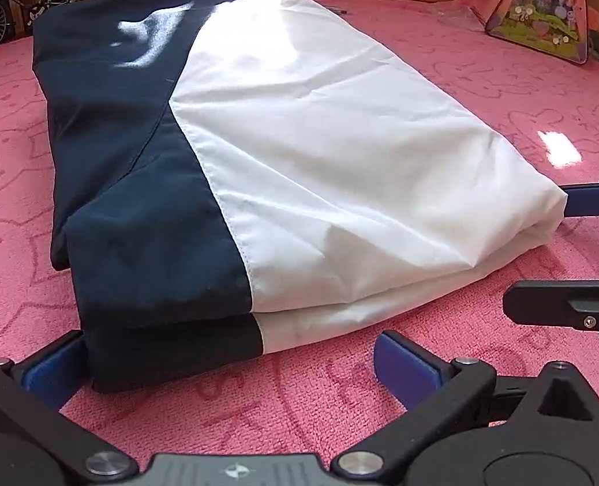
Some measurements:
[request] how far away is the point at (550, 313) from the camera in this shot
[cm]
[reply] Looks like 14.4 cm.
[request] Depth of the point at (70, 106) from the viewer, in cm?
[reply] Maybe 16.6 cm.
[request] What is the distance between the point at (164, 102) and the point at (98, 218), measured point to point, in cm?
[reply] It comes to 7.6 cm.
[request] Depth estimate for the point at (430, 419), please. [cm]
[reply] About 7.4 cm from the camera.
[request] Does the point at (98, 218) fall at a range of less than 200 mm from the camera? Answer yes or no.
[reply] Yes.
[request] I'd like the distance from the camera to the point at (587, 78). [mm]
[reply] Maybe 478 mm.
